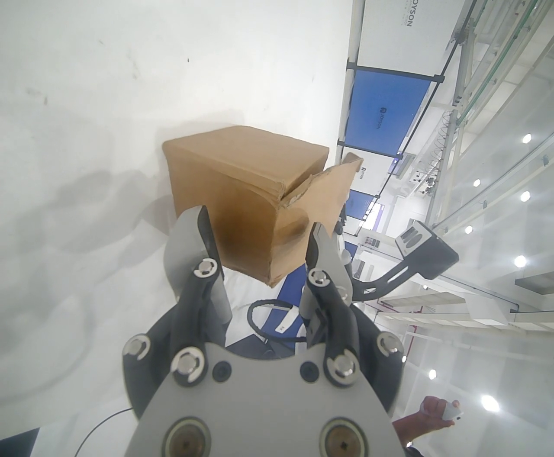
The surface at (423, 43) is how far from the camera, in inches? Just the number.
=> 81.4
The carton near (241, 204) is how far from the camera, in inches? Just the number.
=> 4.4
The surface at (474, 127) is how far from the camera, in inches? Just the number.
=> 189.7
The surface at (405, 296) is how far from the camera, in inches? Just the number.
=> 276.4
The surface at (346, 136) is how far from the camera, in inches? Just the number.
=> 151.6
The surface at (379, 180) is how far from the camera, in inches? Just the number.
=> 172.9
